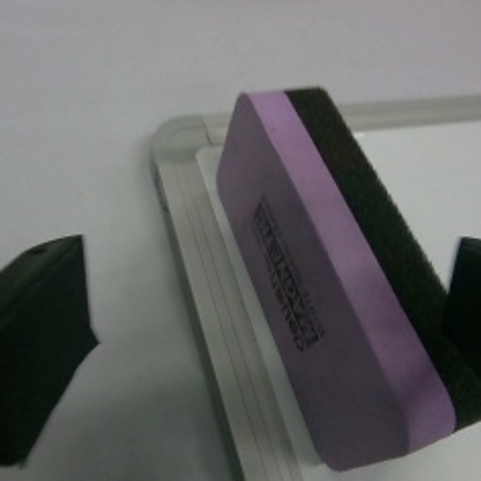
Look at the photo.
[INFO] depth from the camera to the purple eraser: 10.3 centimetres
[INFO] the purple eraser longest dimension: 10.8 centimetres
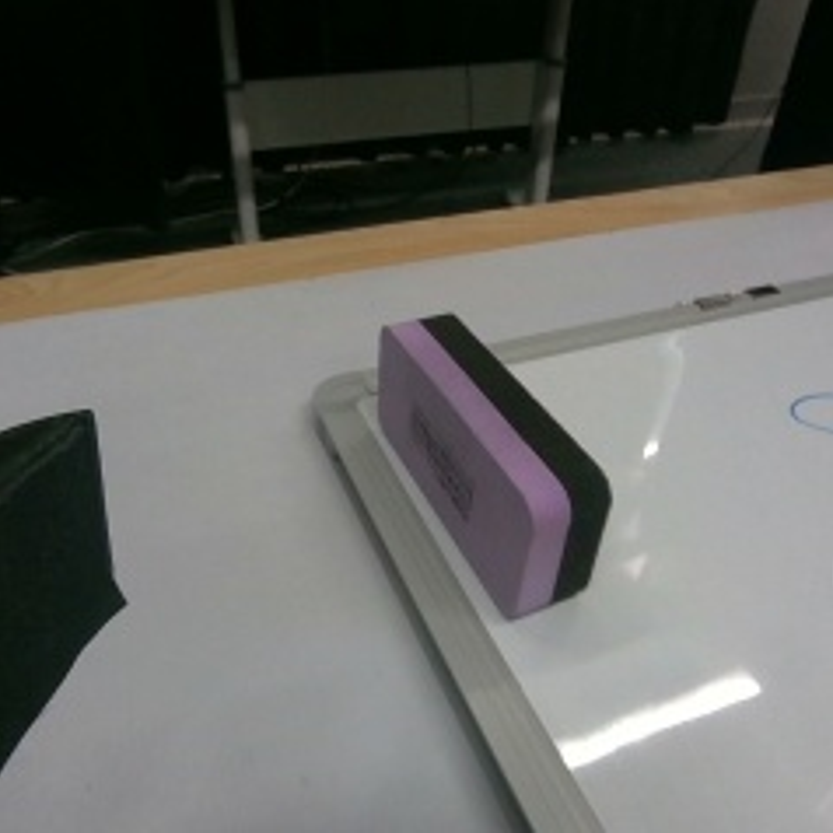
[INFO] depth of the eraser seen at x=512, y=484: 21.5 centimetres
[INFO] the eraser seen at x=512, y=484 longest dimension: 11.0 centimetres
